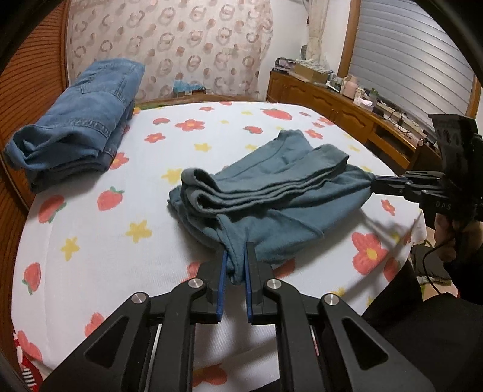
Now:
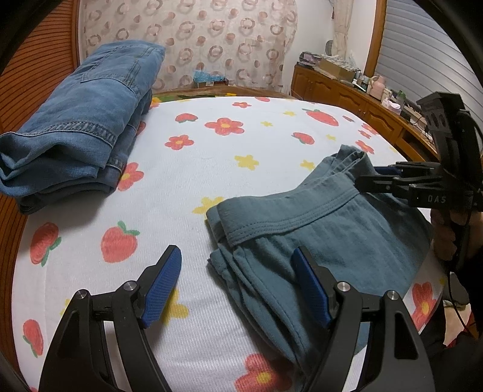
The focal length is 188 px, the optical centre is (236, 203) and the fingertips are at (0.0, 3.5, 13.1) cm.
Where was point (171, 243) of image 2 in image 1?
[145, 195]
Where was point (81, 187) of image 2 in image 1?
[84, 166]
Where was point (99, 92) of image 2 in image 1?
[98, 100]
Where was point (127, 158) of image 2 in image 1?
[116, 149]
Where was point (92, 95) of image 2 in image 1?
[94, 102]
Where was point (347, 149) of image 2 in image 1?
[286, 132]
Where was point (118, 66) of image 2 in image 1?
[109, 82]
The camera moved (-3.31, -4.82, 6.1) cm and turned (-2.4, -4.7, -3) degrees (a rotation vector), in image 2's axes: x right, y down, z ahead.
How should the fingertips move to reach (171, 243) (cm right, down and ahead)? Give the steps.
In image 1: (145, 195)
Lens distortion: small
With the camera's turn undone = (145, 195) rotated by (2.4, 4.7, 3) degrees = (164, 183)
Disparity in y = 183 − 243 = -60 px
Pixels from centre = 183 − 203 = -20 px
Depth = (focal length × move down − pixels from centre × move ahead) / disparity = (188 × (-4.82) − (-20) × 6.1) / (-60) = (-906.16 − (-122)) / (-60) = -784.16 / (-60) = 13.1 cm
Right of the camera ≈ -4.8 cm
Down from the camera ≈ 3.0 cm
From the fingertips = (right, down, depth) − fingertips = (-4.8, 3.0, 13.1) − (0.0, 3.5, 13.1) = (-4.8, -0.5, 0.0) cm
Is that point where the fingertips would close? maybe
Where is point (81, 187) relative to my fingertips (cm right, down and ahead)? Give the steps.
In image 1: (84, 166)
Lens distortion: too large to triangulate
Depth by eye ≈ 12.1 cm
Right of the camera ≈ -13.3 cm
Down from the camera ≈ -1.4 cm
From the fingertips = (right, down, depth) − fingertips = (-13.3, -1.4, 12.1) − (0.0, 3.5, 13.1) = (-13.3, -4.9, -1.0) cm
Is that point where the fingertips would close? no
